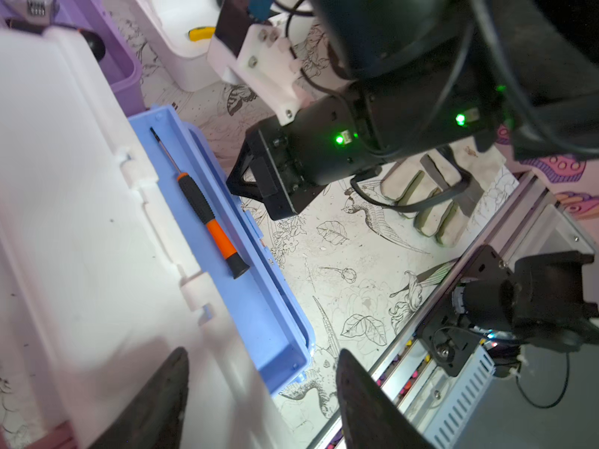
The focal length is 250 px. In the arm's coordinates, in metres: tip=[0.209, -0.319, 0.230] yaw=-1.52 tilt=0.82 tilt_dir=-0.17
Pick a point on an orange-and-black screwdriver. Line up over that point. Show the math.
Orange-and-black screwdriver: at (211, 218)
Where the gripper would land: (251, 351)
Gap right in the image ≈ -0.022 m
Gap up in the image ≈ 0.098 m
Image right, in the arm's axes = (cos(yaw), sin(yaw)) = (cos(-1.52), sin(-1.52)) = (0.051, -0.999)
Image up, in the arm's axes = (-sin(yaw), cos(yaw)) = (0.999, 0.051)
Move = gap right * image right + gap up * image up = -0.022 * (0.051, -0.999) + 0.098 * (0.999, 0.051) = (0.097, 0.027) m
New position = tip + move = (0.209, -0.319) + (0.097, 0.027) = (0.306, -0.292) m
Length of the move = sqrt(0.097^2 + 0.027^2) = 0.101 m
Lined up already (within 0.02 m)? 0.101 >= 0.02, so no
